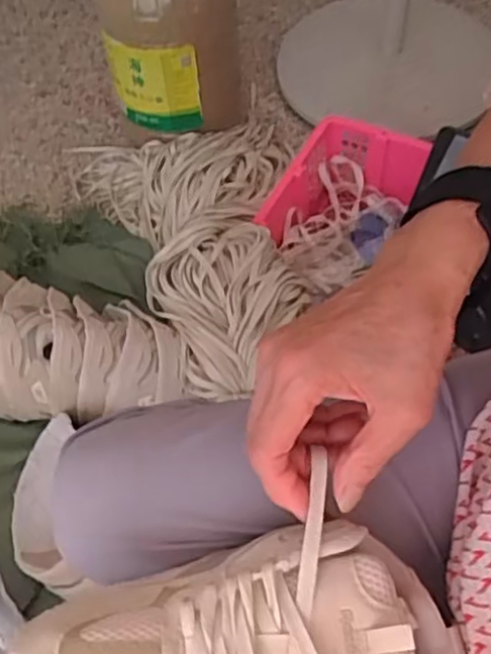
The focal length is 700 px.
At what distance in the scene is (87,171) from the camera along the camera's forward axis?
3.917ft

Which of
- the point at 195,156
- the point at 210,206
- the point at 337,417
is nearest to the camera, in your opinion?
the point at 337,417

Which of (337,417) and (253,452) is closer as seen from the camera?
(253,452)

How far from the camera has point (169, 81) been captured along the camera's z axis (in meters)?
1.099

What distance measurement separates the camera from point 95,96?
4.397ft

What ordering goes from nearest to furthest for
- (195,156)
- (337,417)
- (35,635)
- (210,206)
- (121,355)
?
(35,635) < (337,417) < (121,355) < (210,206) < (195,156)

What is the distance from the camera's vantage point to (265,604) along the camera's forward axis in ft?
1.092

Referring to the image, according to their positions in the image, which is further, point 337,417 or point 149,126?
point 149,126

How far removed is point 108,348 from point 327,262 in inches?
15.30

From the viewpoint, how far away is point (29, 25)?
4.733ft

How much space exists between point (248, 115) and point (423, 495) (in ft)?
3.408

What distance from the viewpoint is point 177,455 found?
40.5cm

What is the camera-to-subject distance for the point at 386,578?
336 mm

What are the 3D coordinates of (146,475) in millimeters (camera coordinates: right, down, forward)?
(-57, 86, 394)

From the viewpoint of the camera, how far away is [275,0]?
5.467ft

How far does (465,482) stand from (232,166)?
0.819m

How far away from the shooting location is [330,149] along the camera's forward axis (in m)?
1.137

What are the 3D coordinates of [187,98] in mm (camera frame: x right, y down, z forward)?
(-95, -367, 1142)

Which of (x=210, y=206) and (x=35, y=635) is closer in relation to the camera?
(x=35, y=635)

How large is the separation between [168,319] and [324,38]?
87.5 cm

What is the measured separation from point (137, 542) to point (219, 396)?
0.404 meters

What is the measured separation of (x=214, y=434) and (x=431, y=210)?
0.177 meters

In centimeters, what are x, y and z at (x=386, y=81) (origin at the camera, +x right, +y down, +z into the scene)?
(27.3, -47.9, 140.8)
